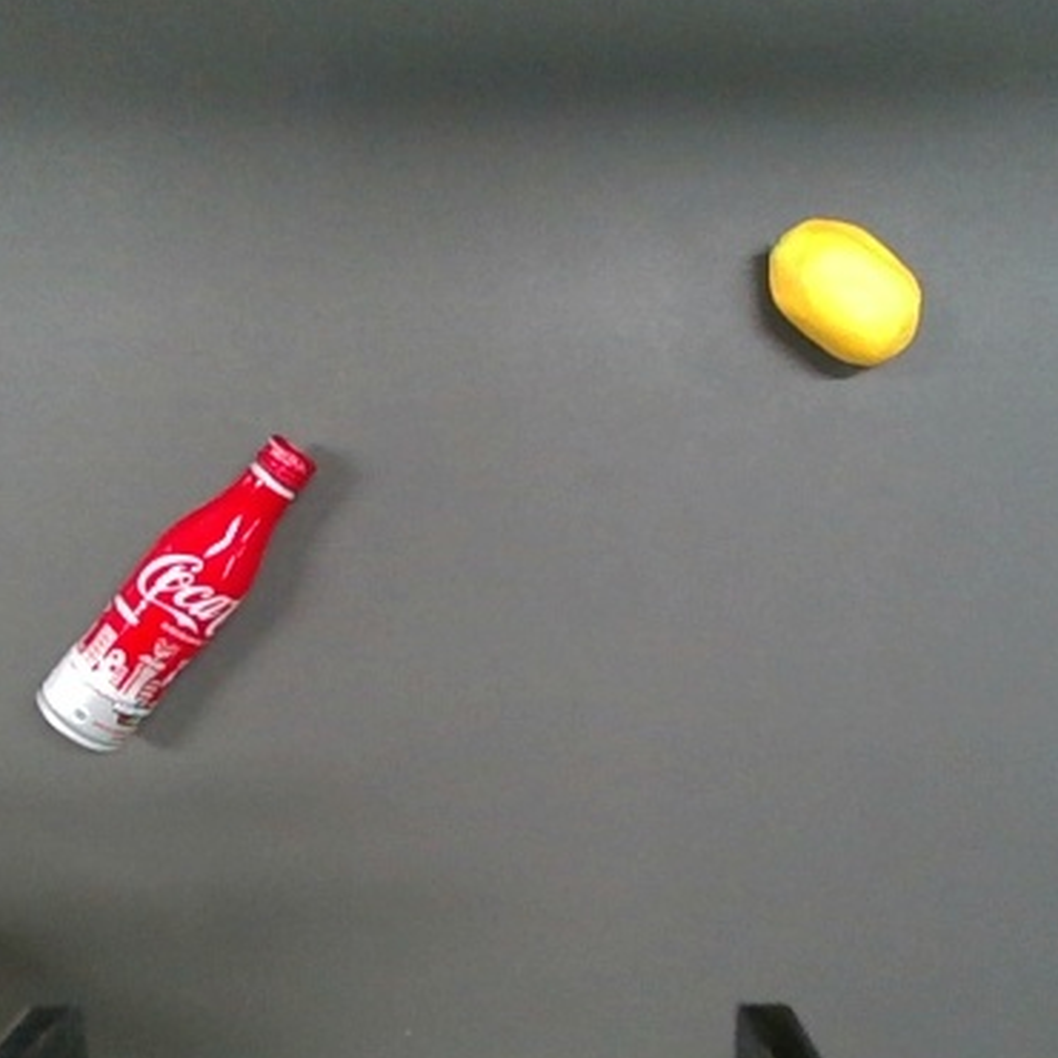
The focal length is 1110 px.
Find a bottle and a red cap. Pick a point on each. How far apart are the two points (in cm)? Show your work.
Bottle: at (198, 573), depth ≈ 54.7 cm
Red cap: at (278, 458), depth ≈ 56.2 cm
Difference across the image ≈ 7.0 cm
Depth difference = 56.2 − 54.7 = 1.5 cm
Distance = √(difference across the image² + depth difference²) = √(7.0² + 1.5²) = 7.2 cm
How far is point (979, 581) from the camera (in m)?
0.60
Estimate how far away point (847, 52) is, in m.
0.56
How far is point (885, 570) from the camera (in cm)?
59.9
